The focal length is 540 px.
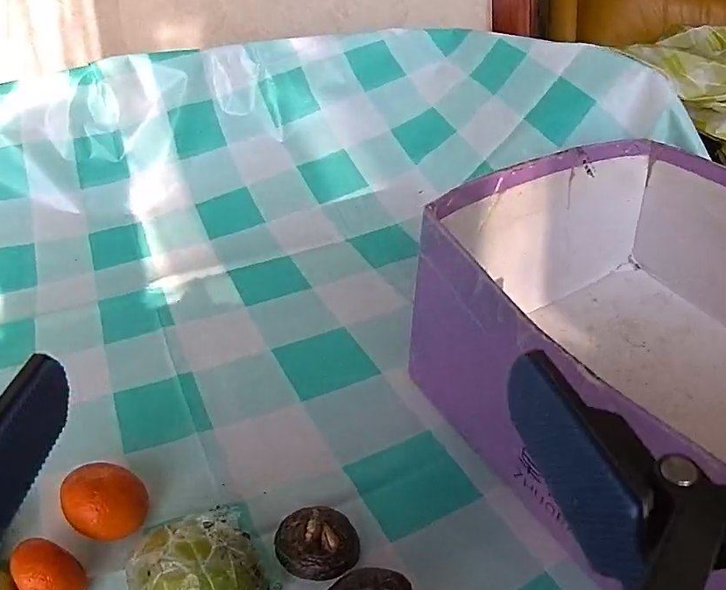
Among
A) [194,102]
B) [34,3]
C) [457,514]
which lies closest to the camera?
[457,514]

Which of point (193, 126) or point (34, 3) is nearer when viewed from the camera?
point (193, 126)

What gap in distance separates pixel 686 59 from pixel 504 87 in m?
0.764

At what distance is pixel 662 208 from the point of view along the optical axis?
394 millimetres

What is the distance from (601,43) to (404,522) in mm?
1355

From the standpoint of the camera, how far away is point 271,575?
0.235 m

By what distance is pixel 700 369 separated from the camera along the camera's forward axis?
0.336m

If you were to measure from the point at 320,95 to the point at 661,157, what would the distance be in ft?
1.225

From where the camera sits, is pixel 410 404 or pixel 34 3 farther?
pixel 34 3

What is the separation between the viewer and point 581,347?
365 mm

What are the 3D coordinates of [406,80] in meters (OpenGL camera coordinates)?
(0.056, 0.247, -0.595)

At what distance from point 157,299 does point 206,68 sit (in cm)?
27.9

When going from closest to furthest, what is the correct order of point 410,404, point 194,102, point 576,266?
point 410,404 < point 576,266 < point 194,102

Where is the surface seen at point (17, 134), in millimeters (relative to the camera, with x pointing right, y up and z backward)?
(-356, 157, -456)

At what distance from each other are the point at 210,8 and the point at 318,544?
98.1cm

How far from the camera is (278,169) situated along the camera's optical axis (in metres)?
0.551

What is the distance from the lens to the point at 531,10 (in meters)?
0.726

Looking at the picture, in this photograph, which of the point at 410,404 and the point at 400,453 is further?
the point at 410,404

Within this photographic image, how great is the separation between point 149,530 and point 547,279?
0.319 meters

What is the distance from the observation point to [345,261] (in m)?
0.469

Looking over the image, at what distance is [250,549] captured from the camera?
0.722ft

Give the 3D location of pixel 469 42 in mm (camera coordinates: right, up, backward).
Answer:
(135, 293, -584)

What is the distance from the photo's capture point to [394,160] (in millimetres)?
562
